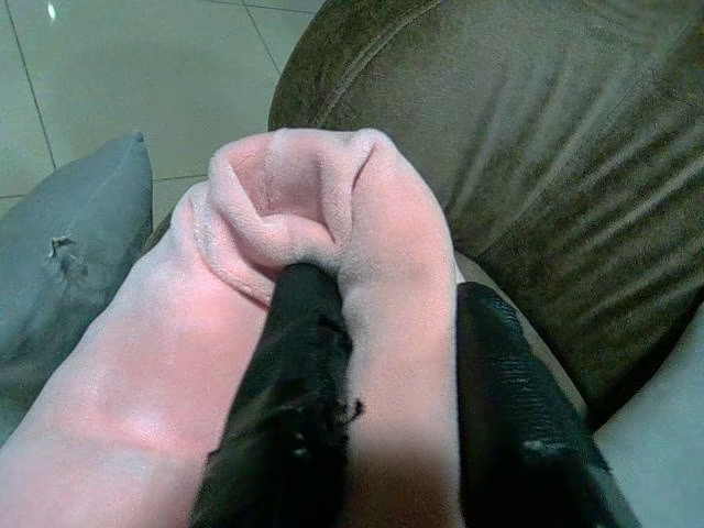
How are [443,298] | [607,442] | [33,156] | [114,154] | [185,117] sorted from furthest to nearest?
[185,117]
[33,156]
[114,154]
[607,442]
[443,298]

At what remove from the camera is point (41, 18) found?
916 millimetres

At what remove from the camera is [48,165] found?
795 millimetres

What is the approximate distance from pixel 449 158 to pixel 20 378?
44.8cm

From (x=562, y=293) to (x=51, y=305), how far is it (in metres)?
0.529

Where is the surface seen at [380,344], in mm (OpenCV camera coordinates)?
(4, 13, 70)

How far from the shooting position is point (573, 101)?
17.49 inches

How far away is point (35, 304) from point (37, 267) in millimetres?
32

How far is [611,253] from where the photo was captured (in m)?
0.492

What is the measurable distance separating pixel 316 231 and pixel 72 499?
68 mm

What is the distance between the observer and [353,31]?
15.06 inches

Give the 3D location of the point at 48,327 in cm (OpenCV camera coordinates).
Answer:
(-25.7, 5.6, 37.4)

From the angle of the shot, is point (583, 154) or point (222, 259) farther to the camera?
point (583, 154)

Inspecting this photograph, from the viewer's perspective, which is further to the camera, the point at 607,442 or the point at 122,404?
the point at 607,442

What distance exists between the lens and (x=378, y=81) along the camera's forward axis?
15.52 inches

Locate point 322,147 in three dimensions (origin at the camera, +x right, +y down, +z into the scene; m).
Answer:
(-0.006, -0.023, 0.091)

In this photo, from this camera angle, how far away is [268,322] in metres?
0.072

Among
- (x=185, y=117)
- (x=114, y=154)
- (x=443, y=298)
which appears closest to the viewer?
(x=443, y=298)

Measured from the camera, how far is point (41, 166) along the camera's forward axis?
2.593ft

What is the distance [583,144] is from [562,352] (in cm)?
25.7

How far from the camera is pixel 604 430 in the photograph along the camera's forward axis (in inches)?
15.93

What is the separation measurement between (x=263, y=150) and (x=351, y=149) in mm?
22

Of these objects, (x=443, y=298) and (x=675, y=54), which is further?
(x=675, y=54)
